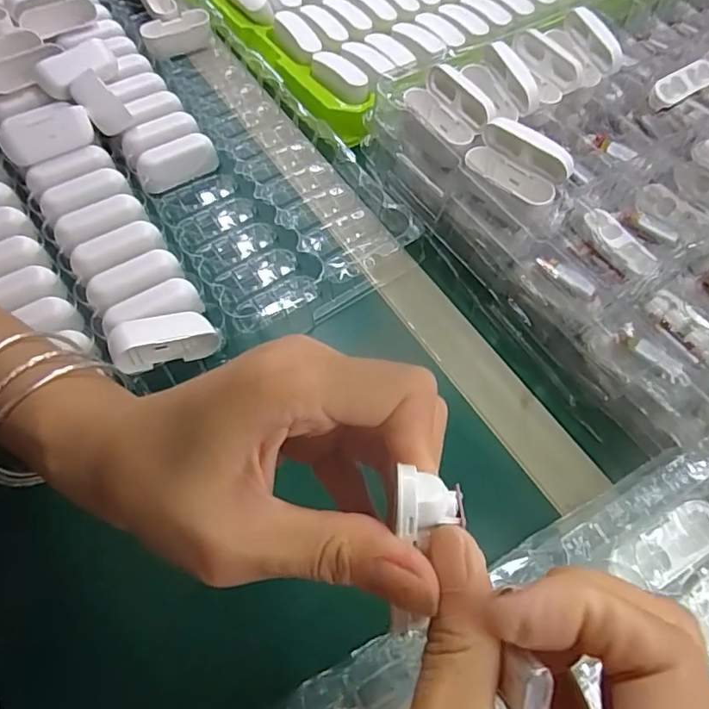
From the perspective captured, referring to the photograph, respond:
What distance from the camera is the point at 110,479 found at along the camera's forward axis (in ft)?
0.556

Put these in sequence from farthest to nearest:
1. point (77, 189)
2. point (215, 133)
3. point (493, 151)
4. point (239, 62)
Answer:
point (239, 62), point (215, 133), point (77, 189), point (493, 151)

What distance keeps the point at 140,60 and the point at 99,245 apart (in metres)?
0.213

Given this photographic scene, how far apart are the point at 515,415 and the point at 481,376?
3.5 centimetres

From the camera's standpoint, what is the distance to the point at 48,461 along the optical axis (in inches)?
7.38

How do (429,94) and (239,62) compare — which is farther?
(239,62)

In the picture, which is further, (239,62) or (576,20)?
(239,62)

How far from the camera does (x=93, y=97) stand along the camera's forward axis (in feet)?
1.395

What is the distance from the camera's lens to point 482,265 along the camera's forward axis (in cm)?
37.1

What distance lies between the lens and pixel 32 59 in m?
0.439

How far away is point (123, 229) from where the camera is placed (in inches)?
15.22

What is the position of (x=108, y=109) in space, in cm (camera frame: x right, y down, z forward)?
(-19.3, -19.4, 42.5)

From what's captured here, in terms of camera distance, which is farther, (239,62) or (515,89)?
(239,62)

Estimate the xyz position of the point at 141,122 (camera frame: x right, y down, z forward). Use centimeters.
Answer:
(-17.0, -18.7, 43.3)

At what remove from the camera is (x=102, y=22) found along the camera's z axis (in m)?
0.493

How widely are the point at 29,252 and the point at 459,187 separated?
0.993 feet

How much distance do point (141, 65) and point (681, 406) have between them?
50.3 centimetres

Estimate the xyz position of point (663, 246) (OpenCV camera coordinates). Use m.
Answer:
(0.220, -0.077, 0.378)

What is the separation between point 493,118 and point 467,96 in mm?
31

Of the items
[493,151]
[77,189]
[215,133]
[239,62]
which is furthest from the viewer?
[239,62]

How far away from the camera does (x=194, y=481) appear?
0.157 meters

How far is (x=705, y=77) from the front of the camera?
0.401 metres

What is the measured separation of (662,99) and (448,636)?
418 mm
